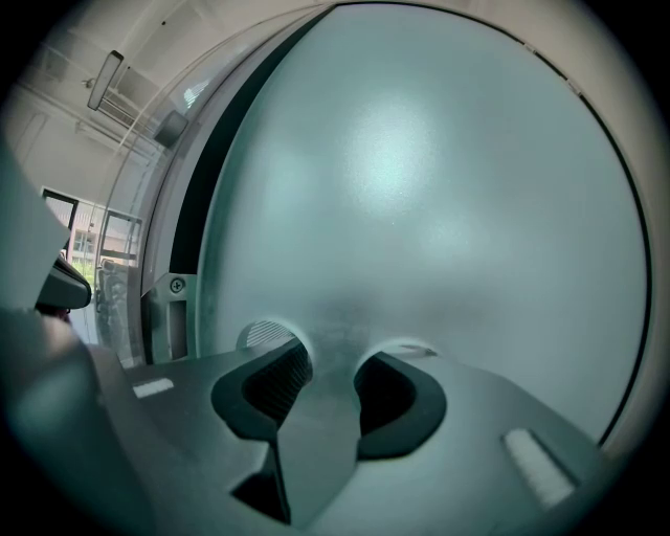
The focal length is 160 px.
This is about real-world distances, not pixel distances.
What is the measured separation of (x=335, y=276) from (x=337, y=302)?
0.017 metres

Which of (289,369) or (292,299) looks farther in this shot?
(292,299)

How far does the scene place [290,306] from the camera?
10.7cm

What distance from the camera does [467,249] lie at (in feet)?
0.310

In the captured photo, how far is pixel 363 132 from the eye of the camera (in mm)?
105

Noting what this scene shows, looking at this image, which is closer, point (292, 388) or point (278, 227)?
point (292, 388)

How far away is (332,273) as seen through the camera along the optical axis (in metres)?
0.104

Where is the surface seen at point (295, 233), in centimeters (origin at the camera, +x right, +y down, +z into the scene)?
(-2.6, -2.2, 10.8)

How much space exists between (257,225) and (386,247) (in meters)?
0.096

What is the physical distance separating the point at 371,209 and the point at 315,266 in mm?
54

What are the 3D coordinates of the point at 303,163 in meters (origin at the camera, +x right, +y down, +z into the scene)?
(-0.023, -0.078, 0.109)

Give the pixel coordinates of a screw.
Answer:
[173, 289]

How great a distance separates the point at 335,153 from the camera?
106mm

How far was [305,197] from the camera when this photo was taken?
108 mm

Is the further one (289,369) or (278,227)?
(278,227)

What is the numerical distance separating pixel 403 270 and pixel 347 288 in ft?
0.129

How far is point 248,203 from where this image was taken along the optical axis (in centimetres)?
11.4

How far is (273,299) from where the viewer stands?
10.9 cm

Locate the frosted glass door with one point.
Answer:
[419,188]
